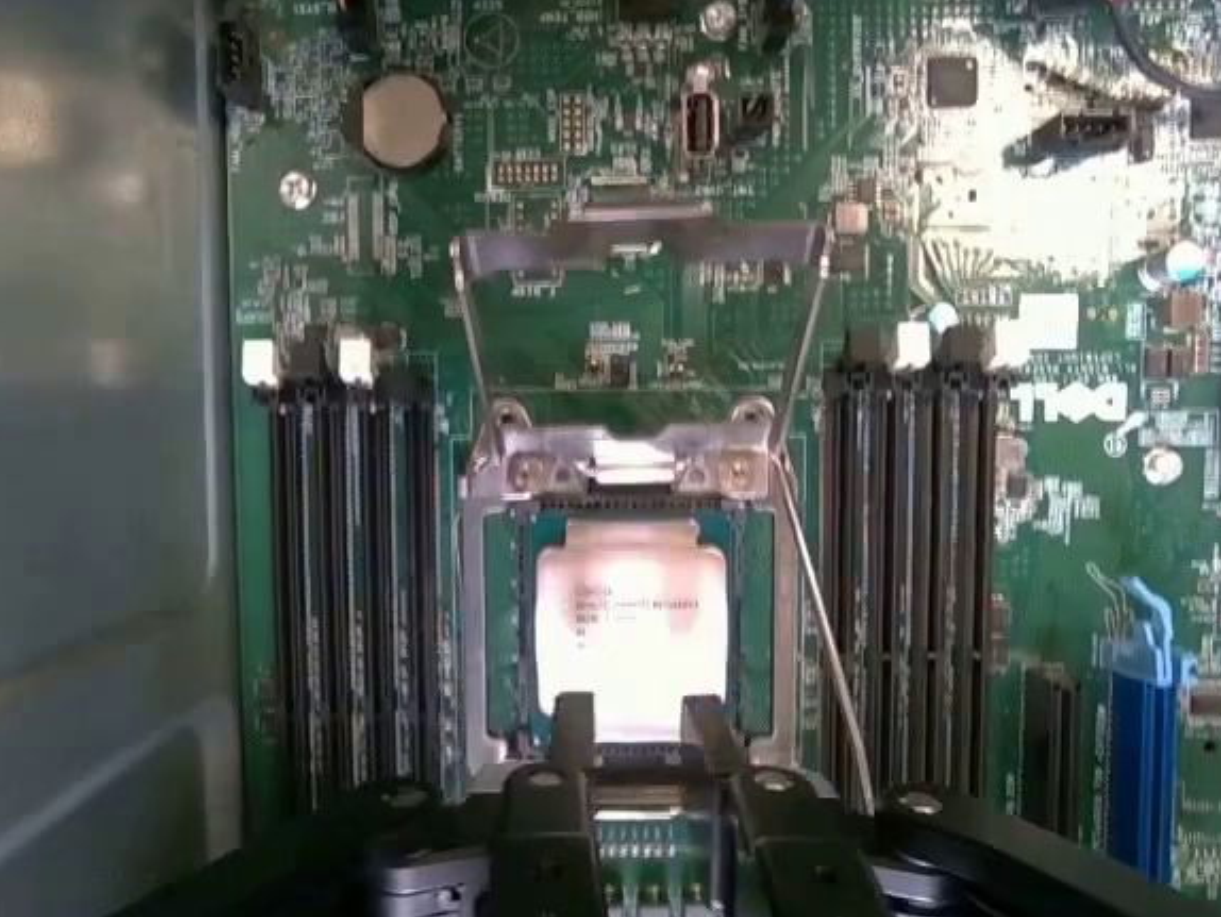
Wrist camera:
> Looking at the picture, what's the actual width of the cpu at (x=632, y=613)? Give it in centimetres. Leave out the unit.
4.3
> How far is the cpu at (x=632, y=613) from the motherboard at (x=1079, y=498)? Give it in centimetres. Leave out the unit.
10.5
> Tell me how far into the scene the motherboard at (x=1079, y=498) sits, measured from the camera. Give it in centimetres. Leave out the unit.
18.9
